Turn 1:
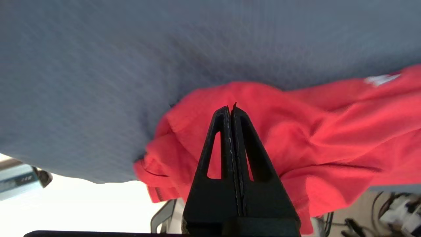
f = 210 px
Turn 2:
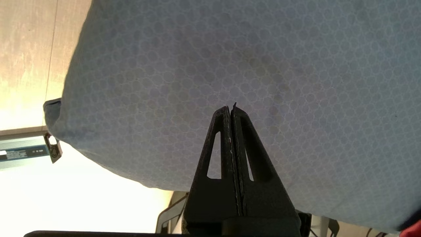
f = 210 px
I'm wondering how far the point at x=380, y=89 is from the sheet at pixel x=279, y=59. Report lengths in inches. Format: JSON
{"result_in": 3.2}
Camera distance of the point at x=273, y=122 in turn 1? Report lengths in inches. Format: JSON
{"result_in": 6.2}
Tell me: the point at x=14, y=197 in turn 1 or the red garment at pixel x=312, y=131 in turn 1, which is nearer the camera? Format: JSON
{"result": "red garment at pixel x=312, y=131 in turn 1"}
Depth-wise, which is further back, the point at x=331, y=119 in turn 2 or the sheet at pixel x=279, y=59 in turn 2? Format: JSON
{"result": "point at x=331, y=119 in turn 2"}
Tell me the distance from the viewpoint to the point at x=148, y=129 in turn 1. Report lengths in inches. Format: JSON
{"result_in": 6.6}
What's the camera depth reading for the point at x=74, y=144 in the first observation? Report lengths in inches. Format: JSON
{"result_in": 7.1}
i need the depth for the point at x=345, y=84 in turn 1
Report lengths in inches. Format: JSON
{"result_in": 6.7}
